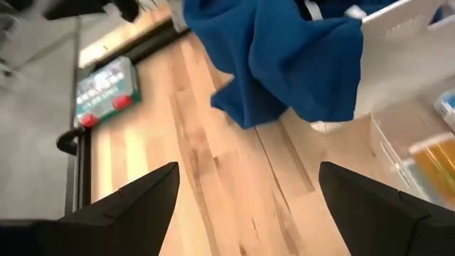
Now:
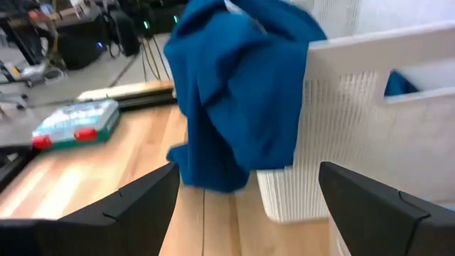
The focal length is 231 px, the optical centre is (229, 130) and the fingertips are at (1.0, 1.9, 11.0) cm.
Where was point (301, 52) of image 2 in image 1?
[358, 33]
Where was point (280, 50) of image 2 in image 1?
[339, 37]
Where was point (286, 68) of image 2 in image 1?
[345, 53]
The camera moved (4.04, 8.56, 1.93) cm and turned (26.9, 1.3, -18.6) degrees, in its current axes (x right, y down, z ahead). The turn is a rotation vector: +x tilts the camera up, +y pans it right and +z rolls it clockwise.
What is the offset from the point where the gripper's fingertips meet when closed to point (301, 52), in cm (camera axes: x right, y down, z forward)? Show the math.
Same point in image 1: (358, 33)
Lens distortion: small
With the camera's turn undone = (358, 33) rotated by (-26.9, -1.3, 18.6) degrees = (352, 188)
Shift in y = 188 - 52 = 136 px
Pixels from centre = 188 - 130 = 58 px
Depth = (focal length * move down - pixels from centre * move ahead) / shift = (231 * 8.56 - 58 * 1.93) / 136 = (1977.36 - 111.94) / 136 = 1865.42 / 136 = 13.7 cm
Right of the camera = (x - centre x) * depth / focal length = (301 - 229) * 13.7 / 231 = 4.3 cm
Down from the camera = (y - centre y) * depth / focal length = (52 - 130) * 13.7 / 231 = -4.6 cm
Offset = (right, down, depth) - fingertips = (4.3, -4.6, 13.7) - (1.0, 1.9, 11.0) = (3.3, -6.5, 2.7) cm
Between the fingers? no
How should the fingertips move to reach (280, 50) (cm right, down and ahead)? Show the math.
Same point in image 1: (339, 37)
Lens distortion: small
With the camera's turn undone = (339, 37) rotated by (-26.9, -1.3, 18.6) degrees = (334, 185)
Shift in y = 185 - 50 = 135 px
Pixels from centre = 185 - 130 = 55 px
Depth = (focal length * move down - pixels from centre * move ahead) / shift = (231 * 8.56 - 55 * 1.93) / 135 = (1977.36 - 106.15) / 135 = 1871.21 / 135 = 13.9 cm
Right of the camera = (x - centre x) * depth / focal length = (280 - 229) * 13.9 / 231 = 3.1 cm
Down from the camera = (y - centre y) * depth / focal length = (50 - 130) * 13.9 / 231 = -4.8 cm
Offset = (right, down, depth) - fingertips = (3.1, -4.8, 13.9) - (1.0, 1.9, 11.0) = (2.1, -6.7, 2.9) cm
Between the fingers? no
